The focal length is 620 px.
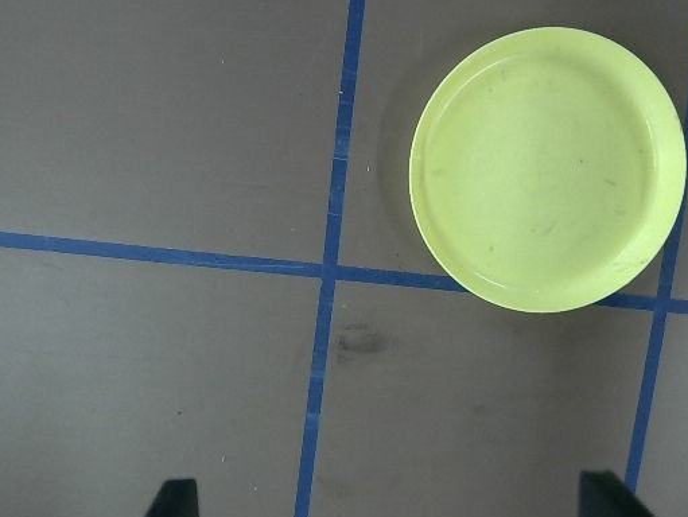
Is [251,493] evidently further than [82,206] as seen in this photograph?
Yes

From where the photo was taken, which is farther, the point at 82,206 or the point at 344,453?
the point at 344,453

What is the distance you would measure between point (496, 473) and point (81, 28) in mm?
413

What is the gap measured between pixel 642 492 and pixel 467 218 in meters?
0.244

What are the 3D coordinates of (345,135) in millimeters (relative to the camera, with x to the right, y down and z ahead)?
(1, -82, 413)

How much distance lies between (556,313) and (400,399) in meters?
0.125

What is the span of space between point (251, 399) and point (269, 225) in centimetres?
12.2

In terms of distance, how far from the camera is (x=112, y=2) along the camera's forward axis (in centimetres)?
39.4

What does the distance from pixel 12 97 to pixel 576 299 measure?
1.294 feet

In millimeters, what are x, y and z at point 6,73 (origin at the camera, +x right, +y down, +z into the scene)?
(-217, -119, 396)

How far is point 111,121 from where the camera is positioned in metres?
0.404

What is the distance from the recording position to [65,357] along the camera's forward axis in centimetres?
42.2

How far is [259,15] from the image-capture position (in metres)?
0.400

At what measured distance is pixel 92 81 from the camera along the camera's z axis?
0.400 meters

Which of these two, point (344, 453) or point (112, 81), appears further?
point (344, 453)

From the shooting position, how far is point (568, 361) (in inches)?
17.42

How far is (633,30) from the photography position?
41.4 cm

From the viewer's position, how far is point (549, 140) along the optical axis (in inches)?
16.44

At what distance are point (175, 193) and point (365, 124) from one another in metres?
0.134

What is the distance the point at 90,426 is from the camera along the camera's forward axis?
430mm

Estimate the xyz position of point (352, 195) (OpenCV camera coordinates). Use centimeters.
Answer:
(0.5, -4.2, 41.9)
